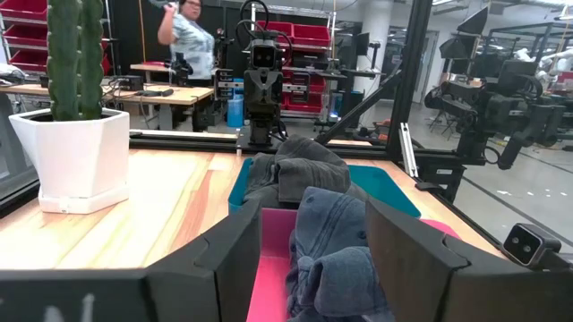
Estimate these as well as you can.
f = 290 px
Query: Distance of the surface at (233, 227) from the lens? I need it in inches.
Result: 3.2 inches
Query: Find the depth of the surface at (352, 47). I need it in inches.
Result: 167.5 inches
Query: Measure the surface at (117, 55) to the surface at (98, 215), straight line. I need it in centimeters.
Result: 457.5 centimeters
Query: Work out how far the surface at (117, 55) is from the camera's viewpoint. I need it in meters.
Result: 4.119 meters
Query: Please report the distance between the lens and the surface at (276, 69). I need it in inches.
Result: 22.9 inches
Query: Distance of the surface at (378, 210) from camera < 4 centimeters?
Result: nope
